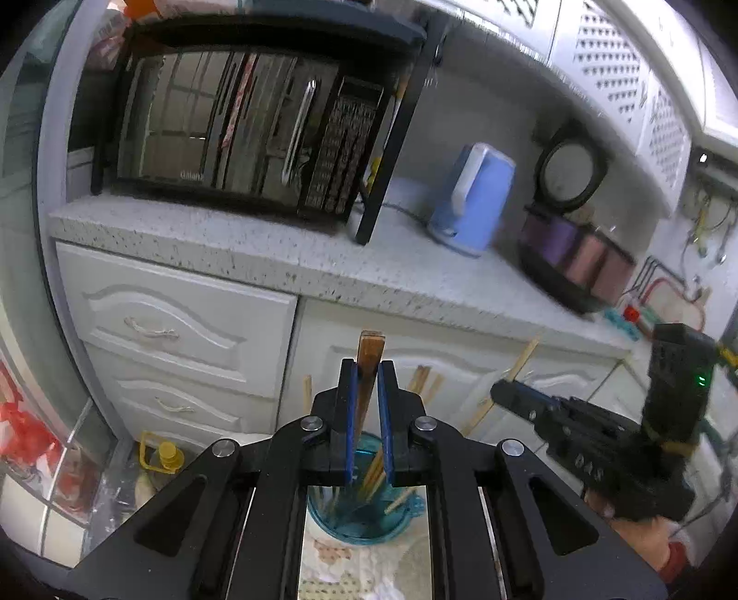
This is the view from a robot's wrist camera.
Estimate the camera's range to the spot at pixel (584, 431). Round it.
11cm
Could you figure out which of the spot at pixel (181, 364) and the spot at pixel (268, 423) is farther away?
the spot at pixel (268, 423)
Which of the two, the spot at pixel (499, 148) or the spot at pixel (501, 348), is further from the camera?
the spot at pixel (499, 148)
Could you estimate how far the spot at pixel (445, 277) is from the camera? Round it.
44cm
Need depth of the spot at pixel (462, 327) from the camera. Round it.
40cm
